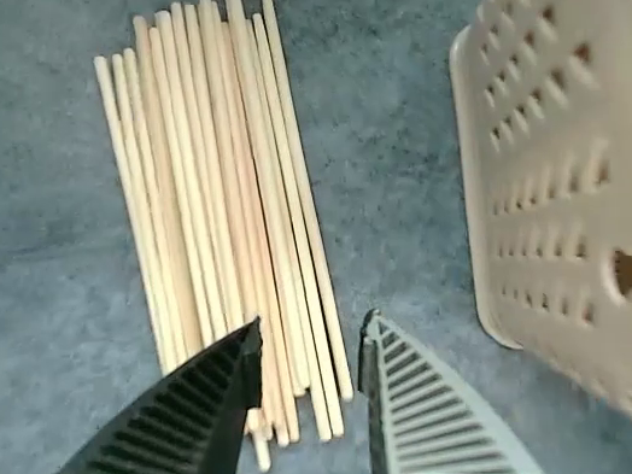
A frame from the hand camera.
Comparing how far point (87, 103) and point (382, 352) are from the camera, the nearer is point (382, 352).
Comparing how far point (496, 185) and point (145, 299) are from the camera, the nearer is point (496, 185).
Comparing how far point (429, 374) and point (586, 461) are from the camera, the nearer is point (429, 374).
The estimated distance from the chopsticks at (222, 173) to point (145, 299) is 7.0 centimetres.
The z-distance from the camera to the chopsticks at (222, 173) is 25.2 centimetres.
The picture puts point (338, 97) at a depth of 25.0 centimetres.
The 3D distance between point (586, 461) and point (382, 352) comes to 17.5 centimetres.
